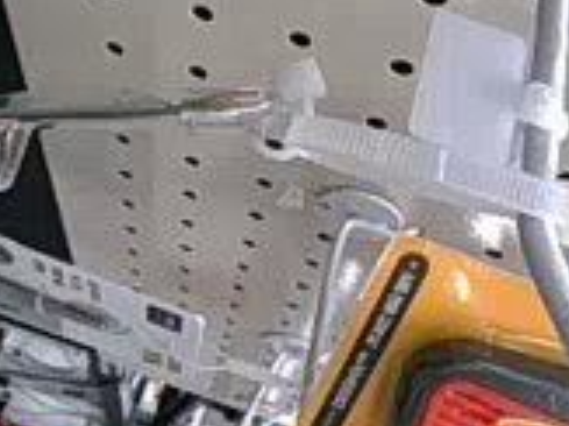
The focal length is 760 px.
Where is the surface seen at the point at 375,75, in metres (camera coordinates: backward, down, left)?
(-0.219, -0.039, -0.024)

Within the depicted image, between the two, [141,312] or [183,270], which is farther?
[183,270]

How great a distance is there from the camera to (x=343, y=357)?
0.737ft

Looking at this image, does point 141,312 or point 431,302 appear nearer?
point 431,302

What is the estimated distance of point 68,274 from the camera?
0.236m

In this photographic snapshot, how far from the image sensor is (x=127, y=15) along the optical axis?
0.731 ft

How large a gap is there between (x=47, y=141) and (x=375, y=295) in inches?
6.54

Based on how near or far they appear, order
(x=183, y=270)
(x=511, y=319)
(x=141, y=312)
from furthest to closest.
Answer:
(x=183, y=270)
(x=141, y=312)
(x=511, y=319)

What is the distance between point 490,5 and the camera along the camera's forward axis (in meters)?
0.187

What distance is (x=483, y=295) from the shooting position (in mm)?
210

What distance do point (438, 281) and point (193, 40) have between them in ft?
0.319

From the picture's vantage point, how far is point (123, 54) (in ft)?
0.785

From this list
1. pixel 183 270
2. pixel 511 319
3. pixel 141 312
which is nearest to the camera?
pixel 511 319

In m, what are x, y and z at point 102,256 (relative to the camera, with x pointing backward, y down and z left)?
(-0.414, 0.024, 0.102)

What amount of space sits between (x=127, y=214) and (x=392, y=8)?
0.642 ft

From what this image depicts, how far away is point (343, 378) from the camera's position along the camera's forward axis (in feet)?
0.746

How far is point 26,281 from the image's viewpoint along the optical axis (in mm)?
251

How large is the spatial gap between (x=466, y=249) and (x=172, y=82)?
0.414 feet

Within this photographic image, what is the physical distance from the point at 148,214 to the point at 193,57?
130mm

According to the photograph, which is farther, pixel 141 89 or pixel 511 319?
pixel 141 89

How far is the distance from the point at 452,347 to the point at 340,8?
0.094m

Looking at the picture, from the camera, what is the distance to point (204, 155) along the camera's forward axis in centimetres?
28.5

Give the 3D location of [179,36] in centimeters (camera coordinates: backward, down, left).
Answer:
(-22.5, -5.4, 3.2)
